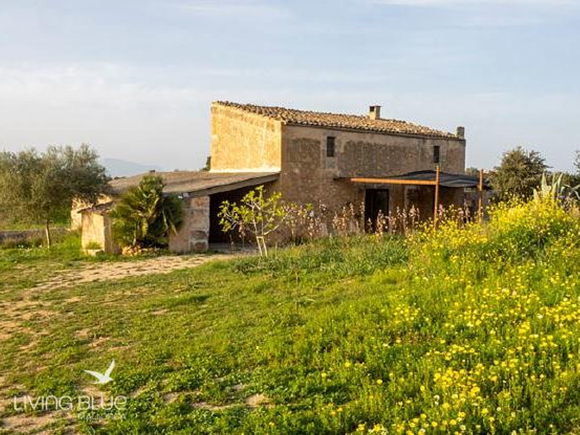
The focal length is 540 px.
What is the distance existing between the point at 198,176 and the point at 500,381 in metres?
17.7

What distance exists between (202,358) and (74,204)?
47.4 ft

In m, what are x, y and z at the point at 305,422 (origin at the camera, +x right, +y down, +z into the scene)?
(0.12, 1.67, 4.40)

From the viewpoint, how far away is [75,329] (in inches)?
302

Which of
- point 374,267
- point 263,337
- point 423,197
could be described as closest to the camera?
point 263,337

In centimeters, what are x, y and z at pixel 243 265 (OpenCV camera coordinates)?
(-102, 107, 1189)

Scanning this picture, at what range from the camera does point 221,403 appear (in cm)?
497

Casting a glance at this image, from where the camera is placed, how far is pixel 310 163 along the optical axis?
18951mm

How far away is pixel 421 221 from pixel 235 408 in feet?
58.6

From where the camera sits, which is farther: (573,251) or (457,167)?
(457,167)

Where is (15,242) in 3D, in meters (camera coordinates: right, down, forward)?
(-9.65, 0.88, 18.93)

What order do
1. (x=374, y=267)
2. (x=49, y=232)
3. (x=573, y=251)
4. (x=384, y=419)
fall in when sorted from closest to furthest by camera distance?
(x=384, y=419)
(x=573, y=251)
(x=374, y=267)
(x=49, y=232)

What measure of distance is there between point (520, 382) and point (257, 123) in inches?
627

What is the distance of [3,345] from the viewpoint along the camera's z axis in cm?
705

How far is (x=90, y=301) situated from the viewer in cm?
948

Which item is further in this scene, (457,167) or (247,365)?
(457,167)

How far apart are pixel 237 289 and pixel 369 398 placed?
5265mm

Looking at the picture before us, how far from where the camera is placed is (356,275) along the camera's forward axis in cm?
982

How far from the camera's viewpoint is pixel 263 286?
967cm

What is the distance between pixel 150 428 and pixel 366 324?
2.77 meters

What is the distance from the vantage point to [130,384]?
552 centimetres

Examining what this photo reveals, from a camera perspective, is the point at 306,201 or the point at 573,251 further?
the point at 306,201

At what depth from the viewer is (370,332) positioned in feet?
19.9
